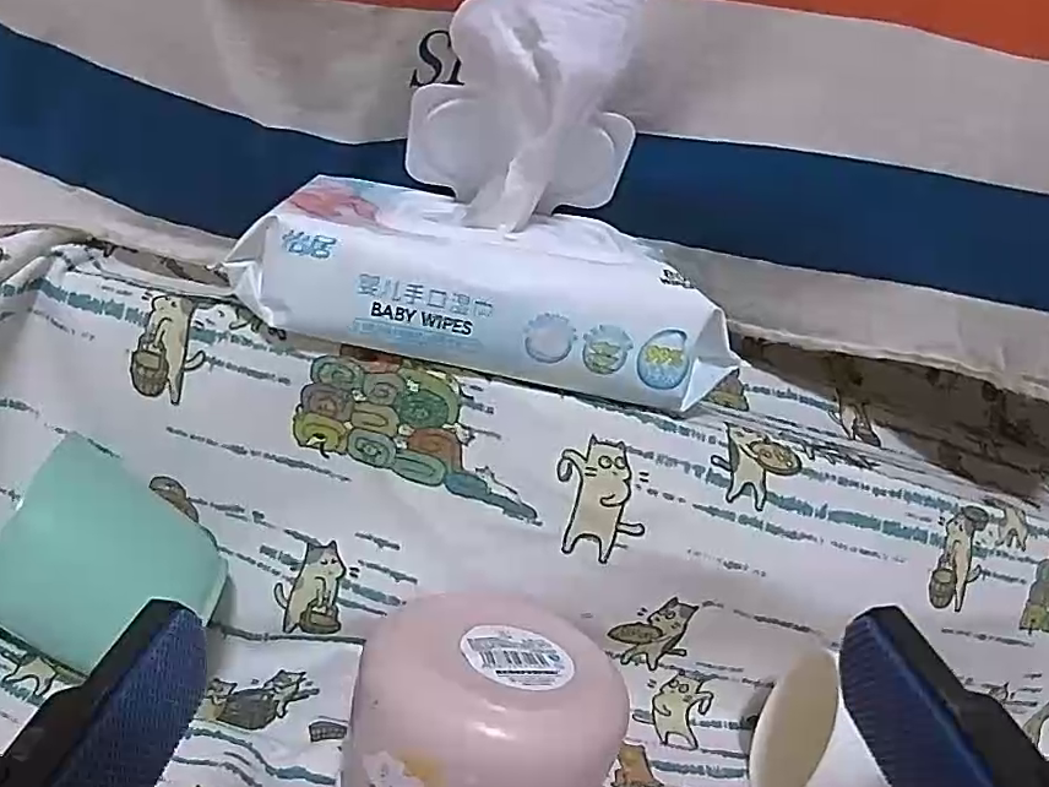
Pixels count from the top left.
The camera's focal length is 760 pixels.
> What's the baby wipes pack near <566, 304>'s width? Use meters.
0.060 meters.
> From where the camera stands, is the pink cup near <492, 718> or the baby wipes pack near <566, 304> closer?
The pink cup.
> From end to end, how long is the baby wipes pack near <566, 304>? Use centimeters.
20.5 centimeters.
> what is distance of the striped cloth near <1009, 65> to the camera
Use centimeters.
31.8 centimeters.
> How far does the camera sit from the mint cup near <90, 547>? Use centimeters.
24.9 centimeters.
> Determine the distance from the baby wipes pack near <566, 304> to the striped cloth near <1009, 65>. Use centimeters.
28.6 centimeters.
